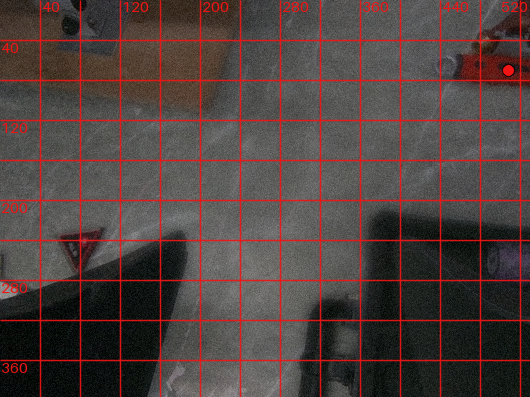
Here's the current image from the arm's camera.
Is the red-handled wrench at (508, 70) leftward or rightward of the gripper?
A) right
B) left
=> A
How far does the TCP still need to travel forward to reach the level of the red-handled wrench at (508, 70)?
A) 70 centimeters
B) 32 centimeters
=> B
